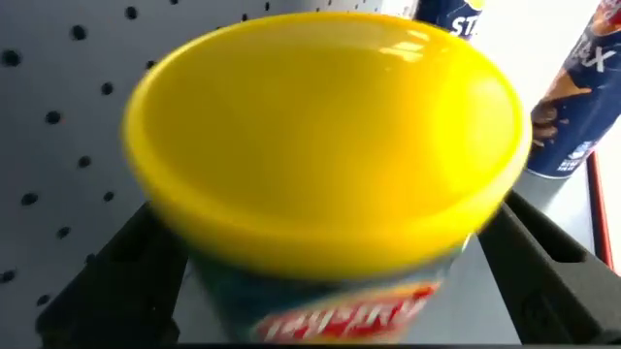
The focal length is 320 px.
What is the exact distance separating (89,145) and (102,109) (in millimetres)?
18

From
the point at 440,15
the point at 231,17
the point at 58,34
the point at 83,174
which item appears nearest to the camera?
the point at 58,34

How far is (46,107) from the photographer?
0.123 metres

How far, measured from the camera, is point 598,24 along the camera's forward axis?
236 mm

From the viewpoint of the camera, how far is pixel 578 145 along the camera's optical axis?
28.7 cm

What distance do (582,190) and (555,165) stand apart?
1.38 inches

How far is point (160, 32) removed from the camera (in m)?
0.155

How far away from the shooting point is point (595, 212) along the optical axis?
28.4cm

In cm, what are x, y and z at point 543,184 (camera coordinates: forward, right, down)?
(30.9, 23.2, 0.2)

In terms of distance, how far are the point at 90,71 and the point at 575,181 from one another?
15.88 inches

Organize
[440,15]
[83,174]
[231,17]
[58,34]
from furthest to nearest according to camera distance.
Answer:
1. [440,15]
2. [231,17]
3. [83,174]
4. [58,34]

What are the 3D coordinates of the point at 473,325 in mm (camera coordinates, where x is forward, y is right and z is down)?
(216, 113, 97)

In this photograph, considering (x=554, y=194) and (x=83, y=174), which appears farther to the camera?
(x=554, y=194)

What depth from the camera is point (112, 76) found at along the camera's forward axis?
14.0cm

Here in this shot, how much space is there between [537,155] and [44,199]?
0.382m

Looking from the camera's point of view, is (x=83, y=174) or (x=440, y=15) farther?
(x=440, y=15)

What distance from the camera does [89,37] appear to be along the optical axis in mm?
128

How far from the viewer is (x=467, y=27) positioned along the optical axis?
0.268 meters

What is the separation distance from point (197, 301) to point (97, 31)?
181 mm

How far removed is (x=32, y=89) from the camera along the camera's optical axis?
0.118 metres

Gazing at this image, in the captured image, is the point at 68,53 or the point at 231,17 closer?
the point at 68,53

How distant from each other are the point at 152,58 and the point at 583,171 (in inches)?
15.75

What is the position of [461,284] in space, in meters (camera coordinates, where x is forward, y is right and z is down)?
(0.238, 0.115, 0.076)
